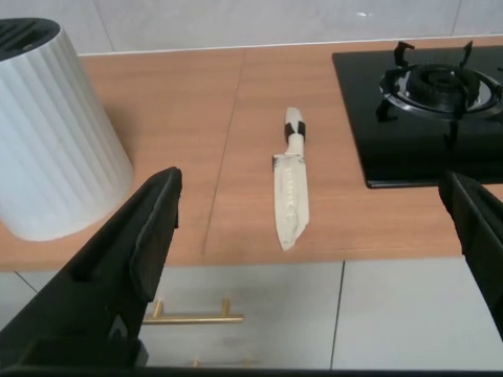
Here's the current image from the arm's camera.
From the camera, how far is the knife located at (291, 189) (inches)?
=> 16.1 inches
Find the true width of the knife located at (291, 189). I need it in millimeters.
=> 40 millimeters
